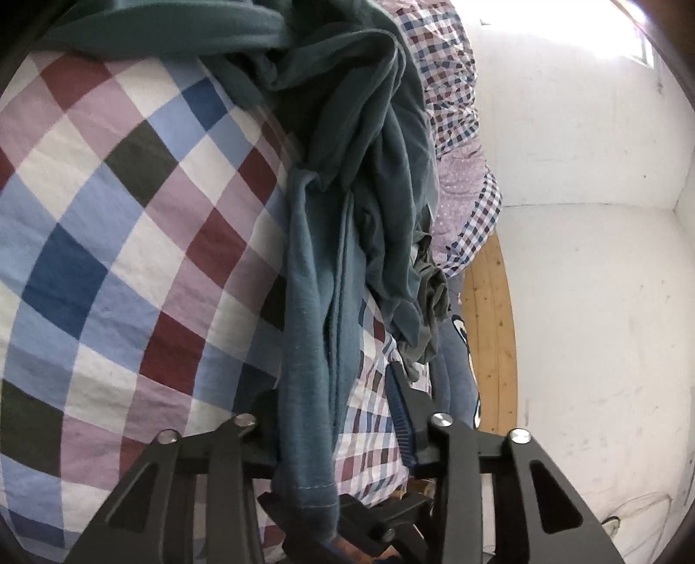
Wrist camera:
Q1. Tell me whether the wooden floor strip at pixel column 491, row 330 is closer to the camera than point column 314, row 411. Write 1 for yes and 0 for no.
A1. 0

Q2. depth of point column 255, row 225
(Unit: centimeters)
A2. 12.7cm.

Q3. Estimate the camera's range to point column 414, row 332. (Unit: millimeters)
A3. 404mm.

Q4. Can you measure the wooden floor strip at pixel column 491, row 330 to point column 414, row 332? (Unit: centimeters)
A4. 95.0cm.

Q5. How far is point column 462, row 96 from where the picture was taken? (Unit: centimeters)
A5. 62.8cm.

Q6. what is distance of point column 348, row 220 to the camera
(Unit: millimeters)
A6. 180mm.

